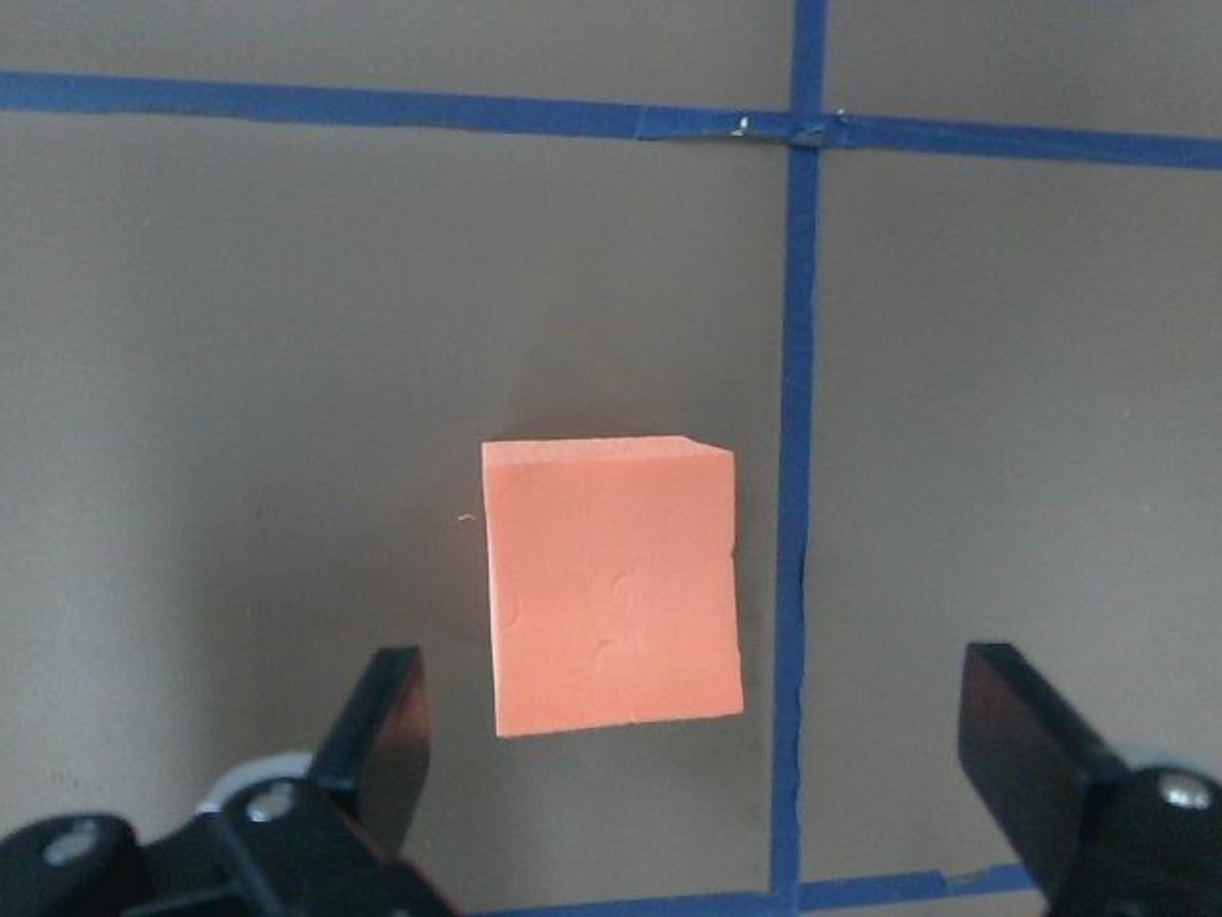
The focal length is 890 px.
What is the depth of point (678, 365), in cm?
25.9
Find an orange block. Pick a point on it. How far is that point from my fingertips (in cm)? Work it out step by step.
Where the fingertips would meet: at (691, 672), depth ~ 15.9 cm
Orange block: at (608, 530), depth ~ 20.1 cm
Forward = object depth - fingertip depth = 20.1 - 15.9 = 4.2 cm
Right of the fingertips ~ -1.6 cm
Down from the fingertips ~ -2.2 cm
Total distance = sqrt(forward**2 + right**2 + down**2) = sqrt(4.2**2 + (-1.6)**2 + (-2.2)**2) = 5.0 cm
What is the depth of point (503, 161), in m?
0.248
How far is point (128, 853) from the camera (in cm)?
9.5
